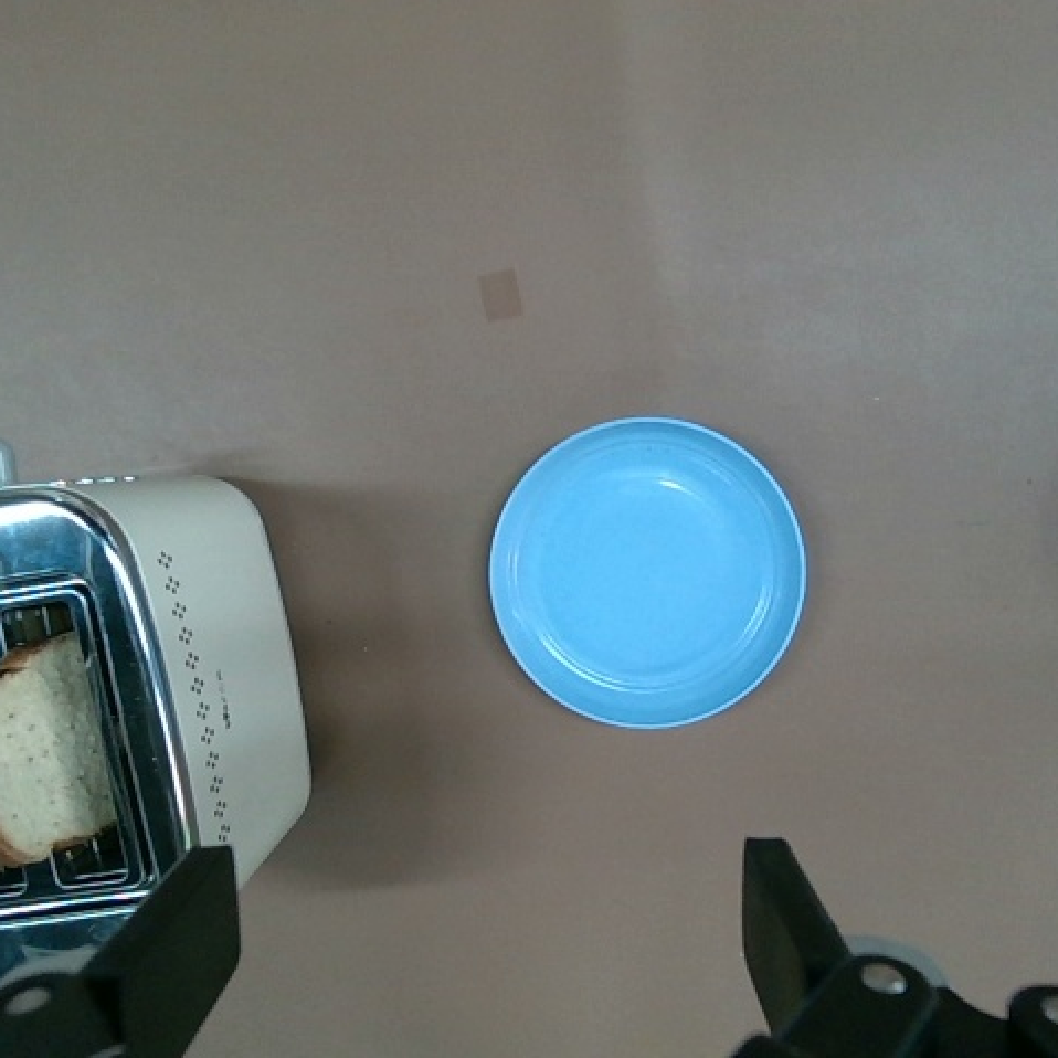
Q1. Someone facing the camera is told to glance toward the toaster. With 12 o'clock straight ahead, should they glance nearer 9 o'clock or 3 o'clock? Format: JSON
A1. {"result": "3 o'clock"}

Q2. Suppose the toaster gets bumped leftward in the photo. Does that move it toward the centre? Format: JSON
A2. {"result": "no"}

